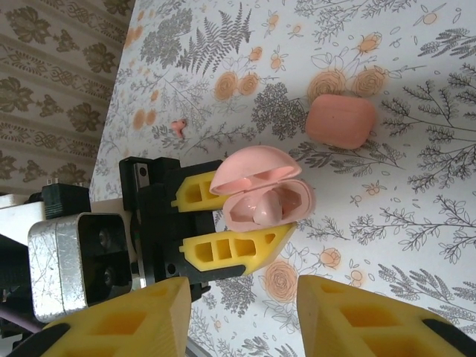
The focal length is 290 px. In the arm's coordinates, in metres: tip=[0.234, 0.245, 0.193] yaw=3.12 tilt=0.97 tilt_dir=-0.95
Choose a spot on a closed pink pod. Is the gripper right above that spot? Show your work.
Closed pink pod: at (341, 120)
Going straight down, the gripper lands at: (395, 269)
Offset right in the picture ≈ -0.019 m
Offset up in the picture ≈ 0.124 m
Picture right, in the arm's axes = (cos(yaw), sin(yaw)) = (cos(3.12), sin(3.12)) = (-1.000, 0.022)
Picture up, in the arm's axes = (-sin(yaw), cos(yaw)) = (-0.022, -1.000)
Move = offset right × picture right + offset up × picture up = -0.019 × (-1.000, 0.022) + 0.124 × (-0.022, -1.000) = (0.016, -0.124) m
Goal = tip + move = (0.234, 0.245) + (0.016, -0.124) = (0.250, 0.121) m
Length of the move = √(0.016² + (-0.124)²) = 0.125 m
Lined up (within 0.02 m)? 0.125 ≥ 0.02, so no
